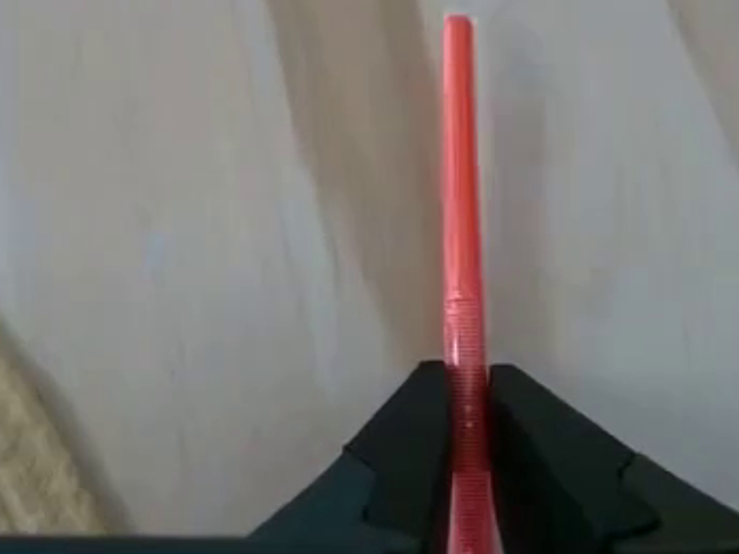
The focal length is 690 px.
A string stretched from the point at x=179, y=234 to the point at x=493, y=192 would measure 6.1 cm.
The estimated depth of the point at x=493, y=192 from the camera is 13.6 cm.
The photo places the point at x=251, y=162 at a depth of 13.3 cm.
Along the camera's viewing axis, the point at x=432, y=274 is 13.0 cm out.
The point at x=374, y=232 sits 13.1 cm from the camera.
